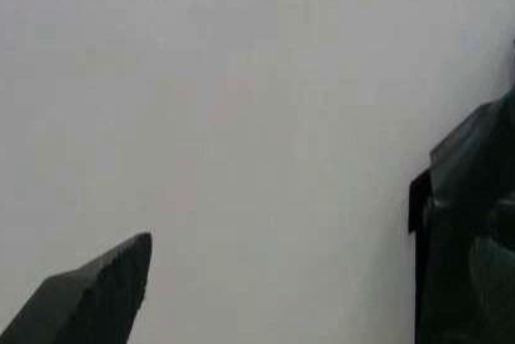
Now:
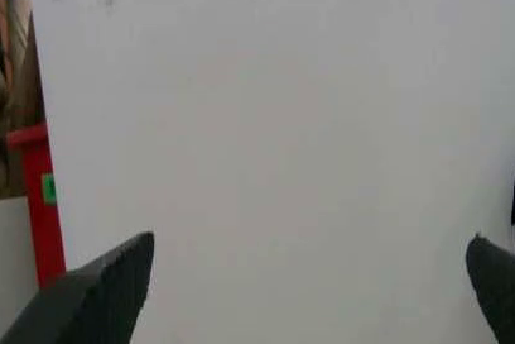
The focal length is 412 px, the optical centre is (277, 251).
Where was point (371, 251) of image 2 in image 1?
[275, 256]
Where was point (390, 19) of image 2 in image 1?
[293, 26]
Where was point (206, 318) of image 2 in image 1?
hidden
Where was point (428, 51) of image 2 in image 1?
[329, 61]
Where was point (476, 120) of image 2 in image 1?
[374, 132]
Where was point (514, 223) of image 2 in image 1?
[411, 232]
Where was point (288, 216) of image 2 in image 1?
[191, 220]
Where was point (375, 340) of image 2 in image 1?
out of view
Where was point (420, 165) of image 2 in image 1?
[322, 172]
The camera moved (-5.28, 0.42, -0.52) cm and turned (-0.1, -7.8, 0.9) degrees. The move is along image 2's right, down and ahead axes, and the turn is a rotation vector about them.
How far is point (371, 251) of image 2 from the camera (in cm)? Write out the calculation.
Same point in image 1: (275, 256)
Lens distortion: small
Without the rotation = (275, 256) rotated by (0.1, 7.8, -0.9) degrees = (331, 255)
Shift in x = 331 - 371 = -40 px
Pixels from centre = 331 - 277 = 54 px
Depth = (focal length × move right - pixels from centre × move ahead) / shift = (412 × (-5.28) - 54 × (-0.52)) / (-40) = (-2175.36 - (-28.08)) / (-40) = -2147.28 / (-40) = 53.7 cm
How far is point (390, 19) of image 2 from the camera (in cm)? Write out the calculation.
Same point in image 1: (293, 26)
Lens distortion: small, but non-square pixels can throw off triangulation
Estimated depth ≈ 48.9 cm
